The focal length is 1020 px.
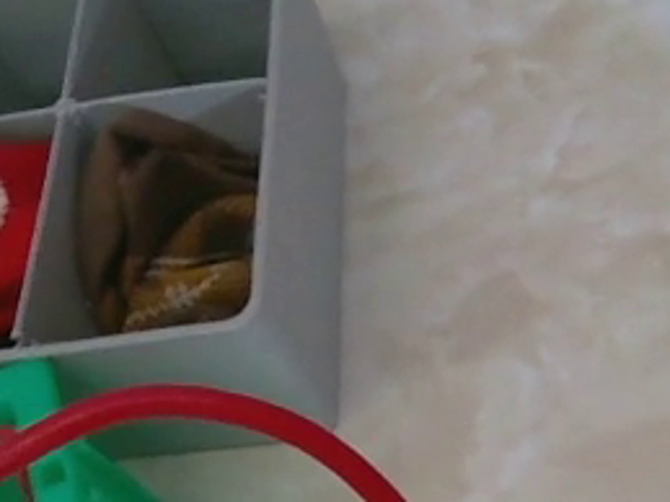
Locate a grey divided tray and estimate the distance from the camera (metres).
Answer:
(301, 107), 0.324 metres

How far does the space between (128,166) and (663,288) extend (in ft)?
0.55

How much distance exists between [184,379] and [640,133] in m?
0.18

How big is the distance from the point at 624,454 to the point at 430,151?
13.5cm

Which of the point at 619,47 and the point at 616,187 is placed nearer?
the point at 616,187

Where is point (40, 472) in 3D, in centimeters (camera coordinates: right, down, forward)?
(-7.1, 5.4, 25.3)

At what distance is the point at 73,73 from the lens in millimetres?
320

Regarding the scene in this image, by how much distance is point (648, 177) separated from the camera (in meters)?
0.34

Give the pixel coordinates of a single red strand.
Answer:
(347, 459)

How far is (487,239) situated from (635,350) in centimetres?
6.6

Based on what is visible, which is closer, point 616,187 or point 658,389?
point 658,389

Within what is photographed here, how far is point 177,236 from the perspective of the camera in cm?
31.9

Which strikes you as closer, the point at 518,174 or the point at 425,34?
the point at 518,174

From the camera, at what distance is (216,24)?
380 millimetres

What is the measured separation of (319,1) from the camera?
428mm

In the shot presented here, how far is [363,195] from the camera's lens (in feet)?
1.22

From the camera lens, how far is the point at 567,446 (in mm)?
299

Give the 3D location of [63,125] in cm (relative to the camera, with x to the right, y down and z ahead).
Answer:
(-7.5, -3.4, 30.9)

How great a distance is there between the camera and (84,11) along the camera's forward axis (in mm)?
332
